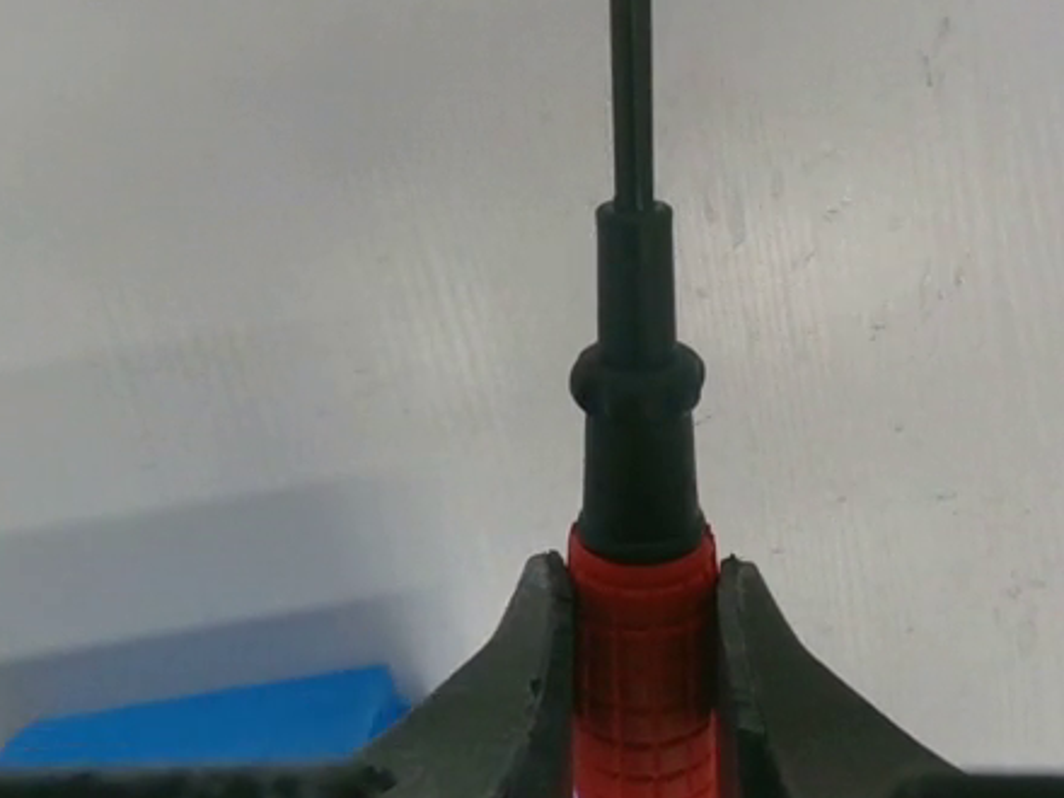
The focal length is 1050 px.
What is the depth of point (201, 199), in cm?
31.5
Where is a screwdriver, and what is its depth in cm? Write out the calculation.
Location: (642, 692)
Opposite edges: (574, 366), (702, 366)
Size in pixels = 702 − 574 = 128 px
Actual size ≈ 1.5 cm
Depth = focal length × actual size / size in pixels = 1050 × 1.5 / 128 = 12.3 cm
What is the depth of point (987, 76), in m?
0.328
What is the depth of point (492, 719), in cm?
8.7
